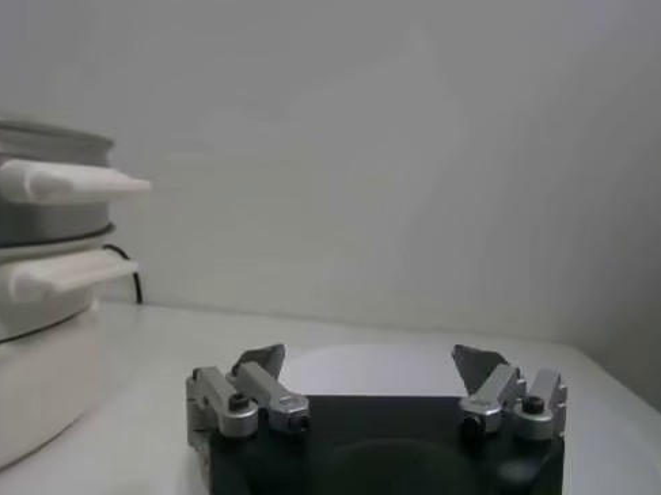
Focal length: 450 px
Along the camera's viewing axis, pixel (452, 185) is 0.613 m out.
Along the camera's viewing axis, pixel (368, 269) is 0.639 m out.
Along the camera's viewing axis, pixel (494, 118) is 0.595 m out.
